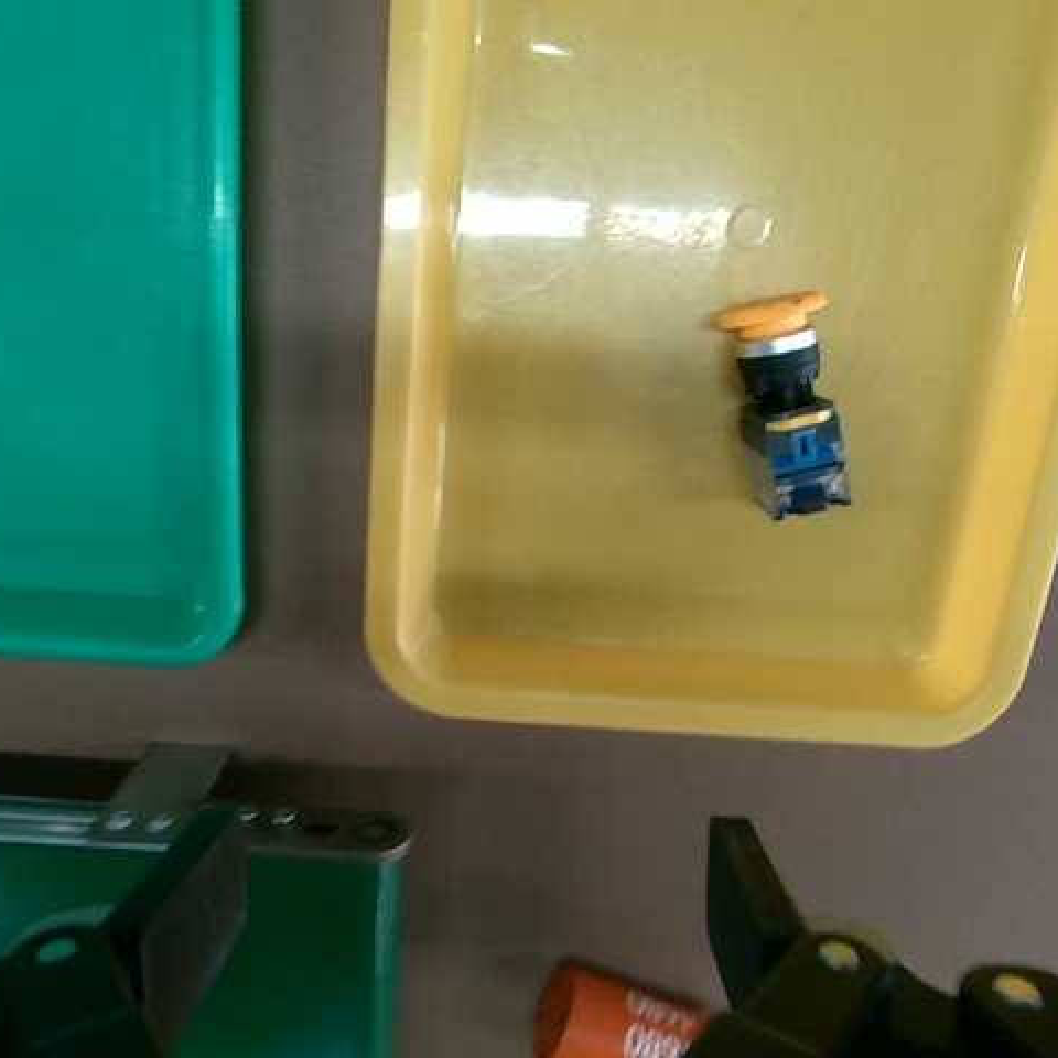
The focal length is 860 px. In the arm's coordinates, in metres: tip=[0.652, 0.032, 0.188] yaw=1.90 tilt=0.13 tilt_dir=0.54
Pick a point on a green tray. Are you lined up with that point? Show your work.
Green tray: at (36, 153)
Spot straight below the gripper: (494, 566)
Error right in the picture ~ -0.160 m
Error up in the picture ~ 0.160 m
Picture right, in the arm's axes = (cos(yaw), sin(yaw)) = (cos(1.90), sin(1.90)) = (-0.323, 0.946)
Picture up, in the arm's axes = (-sin(yaw), cos(yaw)) = (-0.946, -0.323)
Move = error right * picture right + error up * picture up = -0.160 * (-0.323, 0.946) + 0.160 * (-0.946, -0.323) = (-0.100, -0.203) m
Target = tip + move = (0.652, 0.032) + (-0.100, -0.203) = (0.552, -0.171) m
Length of the move = sqrt((-0.100)**2 + (-0.203)**2) = 0.226 m
Lined up (within 0.02 m)? 0.226 >= 0.02, so no
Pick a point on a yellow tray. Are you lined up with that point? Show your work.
Yellow tray: at (613, 170)
Spot straight below the gripper: (494, 566)
Error right in the picture ~ 0.048 m
Error up in the picture ~ 0.152 m
Picture right, in the arm's axes = (cos(yaw), sin(yaw)) = (cos(1.90), sin(1.90)) = (-0.323, 0.946)
Picture up, in the arm's axes = (-sin(yaw), cos(yaw)) = (-0.946, -0.323)
Move = error right * picture right + error up * picture up = 0.048 * (-0.323, 0.946) + 0.152 * (-0.946, -0.323) = (-0.159, -0.004) m
Target = tip + move = (0.652, 0.032) + (-0.159, -0.004) = (0.493, 0.028) m
Length of the move = sqrt((-0.159)**2 + (-0.004)**2) = 0.159 m
Lined up (within 0.02 m)? 0.159 >= 0.02, so no
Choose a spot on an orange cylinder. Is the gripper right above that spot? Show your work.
Orange cylinder: at (594, 1015)
Spot straight below the gripper: (494, 566)
Error right in the picture ~ 0.039 m
Error up in the picture ~ -0.201 m
Picture right, in the arm's axes = (cos(yaw), sin(yaw)) = (cos(1.90), sin(1.90)) = (-0.323, 0.946)
Picture up, in the arm's axes = (-sin(yaw), cos(yaw)) = (-0.946, -0.323)
Move = error right * picture right + error up * picture up = 0.039 * (-0.323, 0.946) + (-0.201) * (-0.946, -0.323) = (0.178, 0.102) m
Target = tip + move = (0.652, 0.032) + (0.178, 0.102) = (0.830, 0.134) m
Length of the move = sqrt(0.178**2 + 0.102**2) = 0.205 m
Lined up (within 0.02 m)? 0.205 >= 0.02, so no
